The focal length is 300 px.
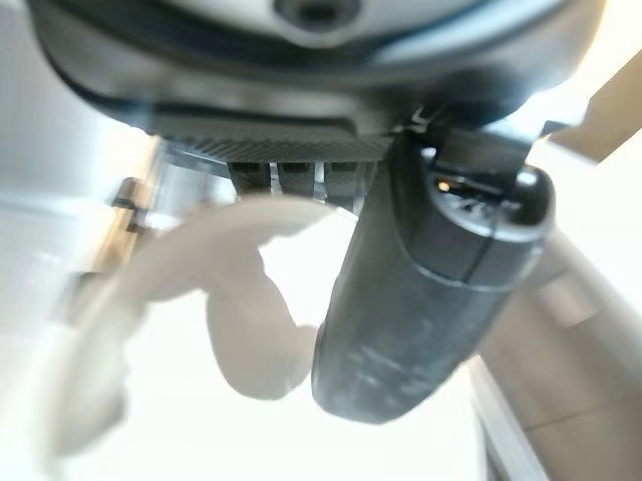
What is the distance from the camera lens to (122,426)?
11.1 centimetres

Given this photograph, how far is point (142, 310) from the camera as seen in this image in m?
0.12

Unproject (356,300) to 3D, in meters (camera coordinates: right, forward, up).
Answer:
(0.005, 0.068, -0.011)

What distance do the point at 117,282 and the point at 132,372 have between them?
0.04m

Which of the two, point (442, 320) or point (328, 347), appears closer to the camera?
point (442, 320)

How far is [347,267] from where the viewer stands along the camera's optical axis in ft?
0.23

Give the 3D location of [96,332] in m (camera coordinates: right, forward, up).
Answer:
(-0.090, 0.115, -0.030)

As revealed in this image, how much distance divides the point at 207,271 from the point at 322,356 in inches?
2.57

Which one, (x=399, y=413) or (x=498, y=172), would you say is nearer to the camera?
(x=498, y=172)

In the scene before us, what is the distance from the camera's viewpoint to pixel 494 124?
0.05 metres

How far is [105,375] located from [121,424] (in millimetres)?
19

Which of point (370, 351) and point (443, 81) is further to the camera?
point (370, 351)

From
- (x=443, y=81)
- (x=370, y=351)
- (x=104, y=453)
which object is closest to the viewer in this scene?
(x=443, y=81)

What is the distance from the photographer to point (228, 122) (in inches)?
2.40

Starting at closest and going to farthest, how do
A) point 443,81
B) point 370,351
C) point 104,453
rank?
point 443,81 < point 370,351 < point 104,453

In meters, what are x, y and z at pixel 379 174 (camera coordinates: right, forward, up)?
(0.009, 0.062, 0.016)

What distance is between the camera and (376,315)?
0.07 m

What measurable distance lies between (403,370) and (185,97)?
7.1cm

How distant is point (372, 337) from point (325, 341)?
0.02m

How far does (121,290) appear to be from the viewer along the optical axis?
0.393 ft

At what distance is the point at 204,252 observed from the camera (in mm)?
120

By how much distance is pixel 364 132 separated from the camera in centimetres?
6.1
